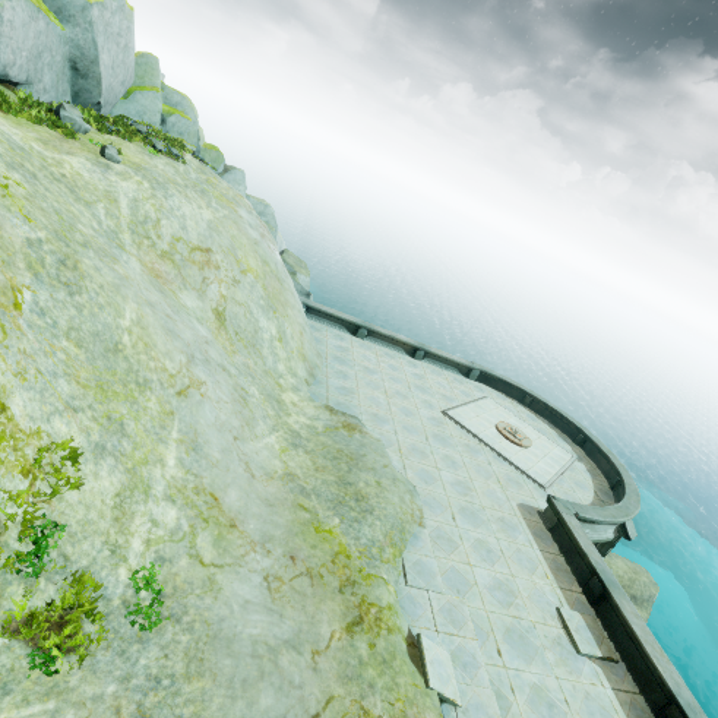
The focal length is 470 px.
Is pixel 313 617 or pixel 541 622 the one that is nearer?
pixel 313 617

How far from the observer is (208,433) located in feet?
39.0

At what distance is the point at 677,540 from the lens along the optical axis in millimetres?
49262

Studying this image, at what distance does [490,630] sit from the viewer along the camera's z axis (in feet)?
38.6

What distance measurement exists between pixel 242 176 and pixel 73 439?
22752 mm

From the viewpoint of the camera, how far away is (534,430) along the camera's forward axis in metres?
25.0

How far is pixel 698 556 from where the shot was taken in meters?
46.2

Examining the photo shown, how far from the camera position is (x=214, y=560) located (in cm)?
957

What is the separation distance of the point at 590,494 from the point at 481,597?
36.2ft

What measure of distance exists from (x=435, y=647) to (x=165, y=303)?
436 inches

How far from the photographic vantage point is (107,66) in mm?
18719

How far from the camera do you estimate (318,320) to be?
86.1 ft

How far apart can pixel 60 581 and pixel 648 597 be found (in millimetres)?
32742

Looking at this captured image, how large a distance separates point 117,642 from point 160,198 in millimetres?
13241

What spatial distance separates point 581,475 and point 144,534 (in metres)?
20.3

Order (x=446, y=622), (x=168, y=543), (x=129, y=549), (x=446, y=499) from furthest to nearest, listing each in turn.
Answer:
(x=446, y=499)
(x=446, y=622)
(x=168, y=543)
(x=129, y=549)

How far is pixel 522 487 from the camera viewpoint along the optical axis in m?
19.1

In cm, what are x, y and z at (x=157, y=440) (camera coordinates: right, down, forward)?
(-446, 182, 1046)

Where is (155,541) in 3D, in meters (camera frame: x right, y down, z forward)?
(-3.92, 3.54, 9.11)

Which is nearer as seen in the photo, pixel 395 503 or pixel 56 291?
pixel 56 291

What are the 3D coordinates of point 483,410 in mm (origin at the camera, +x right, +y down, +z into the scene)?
(6595, 2718, 24558)

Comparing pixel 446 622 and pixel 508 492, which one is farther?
pixel 508 492

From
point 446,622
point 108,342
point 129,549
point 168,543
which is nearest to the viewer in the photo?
point 129,549
